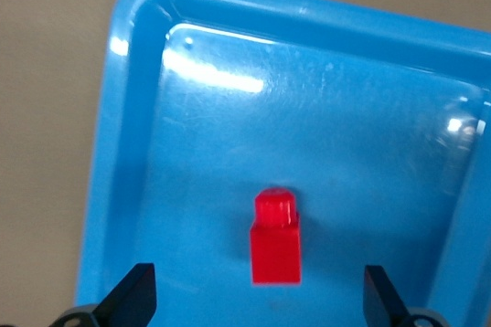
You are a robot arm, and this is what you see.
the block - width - 1.2 inches
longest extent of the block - 2.4 inches
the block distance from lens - 8.7 inches
